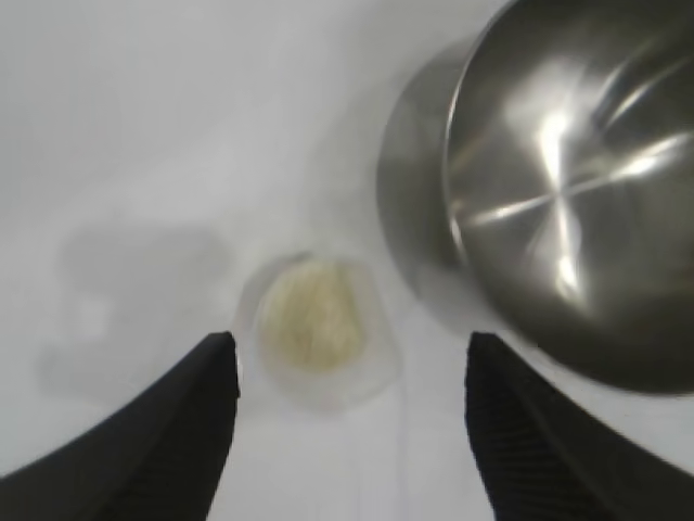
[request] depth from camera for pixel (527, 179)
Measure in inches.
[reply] About 14.1in.
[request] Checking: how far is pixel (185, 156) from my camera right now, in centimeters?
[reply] About 31.7cm.
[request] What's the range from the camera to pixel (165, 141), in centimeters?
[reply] About 31.6cm.
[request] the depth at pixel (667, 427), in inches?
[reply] About 14.6in.
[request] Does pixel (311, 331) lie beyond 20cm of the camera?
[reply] Yes.
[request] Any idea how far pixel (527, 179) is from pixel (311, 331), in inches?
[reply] About 6.6in.
